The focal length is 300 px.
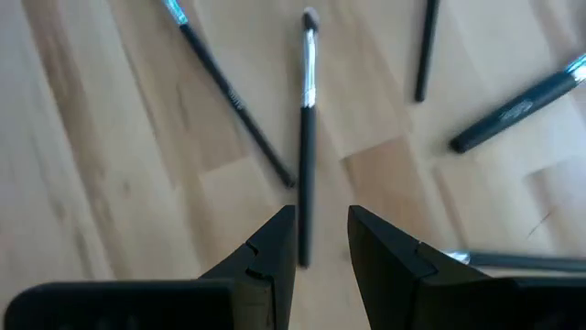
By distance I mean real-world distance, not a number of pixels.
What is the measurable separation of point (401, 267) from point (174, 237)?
0.410 feet

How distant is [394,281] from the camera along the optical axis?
68 mm

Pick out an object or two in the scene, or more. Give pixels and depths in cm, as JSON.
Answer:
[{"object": "slim black brush", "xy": [307, 127], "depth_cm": 15.4}]

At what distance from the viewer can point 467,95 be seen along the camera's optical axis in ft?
0.529

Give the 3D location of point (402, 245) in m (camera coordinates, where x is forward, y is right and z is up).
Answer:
(0.073, 0.026, -0.020)

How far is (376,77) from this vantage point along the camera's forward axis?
16.1cm

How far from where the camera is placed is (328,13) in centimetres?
16.3

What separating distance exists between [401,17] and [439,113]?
0.057 m

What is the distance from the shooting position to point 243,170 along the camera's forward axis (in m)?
0.156

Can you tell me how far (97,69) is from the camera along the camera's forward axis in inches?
6.24

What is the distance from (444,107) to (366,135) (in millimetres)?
46

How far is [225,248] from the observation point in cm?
15.3

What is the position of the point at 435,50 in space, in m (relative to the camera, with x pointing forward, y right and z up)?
(0.163, 0.076, 0.063)

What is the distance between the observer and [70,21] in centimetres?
16.0

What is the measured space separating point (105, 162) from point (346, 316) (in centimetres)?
14.9
